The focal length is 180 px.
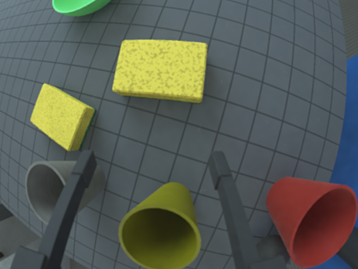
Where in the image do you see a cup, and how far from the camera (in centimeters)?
(162, 230), 18.7 centimeters

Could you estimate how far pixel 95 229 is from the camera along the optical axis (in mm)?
243

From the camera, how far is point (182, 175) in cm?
23.1

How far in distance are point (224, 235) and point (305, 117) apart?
0.203 metres

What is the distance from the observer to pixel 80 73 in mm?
246

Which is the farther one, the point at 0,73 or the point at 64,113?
the point at 0,73

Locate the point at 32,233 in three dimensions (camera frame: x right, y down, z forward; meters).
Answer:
(-1.426, 0.986, 1.183)

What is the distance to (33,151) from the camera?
25.5 centimetres

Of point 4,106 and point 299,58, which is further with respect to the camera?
point 4,106

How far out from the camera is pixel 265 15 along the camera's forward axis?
22.0 centimetres

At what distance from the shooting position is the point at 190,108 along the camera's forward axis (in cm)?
23.1

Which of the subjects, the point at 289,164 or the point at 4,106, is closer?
the point at 289,164

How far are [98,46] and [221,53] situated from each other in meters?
0.187

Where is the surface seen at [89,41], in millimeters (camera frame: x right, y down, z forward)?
(-145, -154, 246)

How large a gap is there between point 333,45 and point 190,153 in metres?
0.313

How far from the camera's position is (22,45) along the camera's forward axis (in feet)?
0.865

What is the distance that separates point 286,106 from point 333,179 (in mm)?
486

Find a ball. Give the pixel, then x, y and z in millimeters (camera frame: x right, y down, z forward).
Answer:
[272,248], at (119, 142, 177)

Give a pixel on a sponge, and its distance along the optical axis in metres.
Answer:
(161, 70), 0.201 metres

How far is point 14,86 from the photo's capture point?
0.264 m
